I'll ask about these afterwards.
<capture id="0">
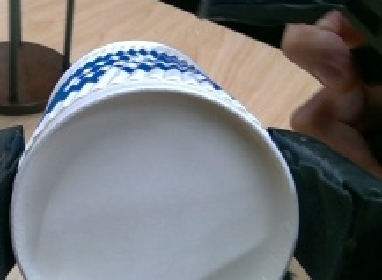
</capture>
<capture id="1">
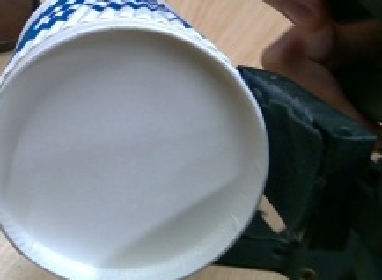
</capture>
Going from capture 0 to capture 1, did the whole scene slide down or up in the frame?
Up.
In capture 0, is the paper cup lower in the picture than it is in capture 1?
Yes.
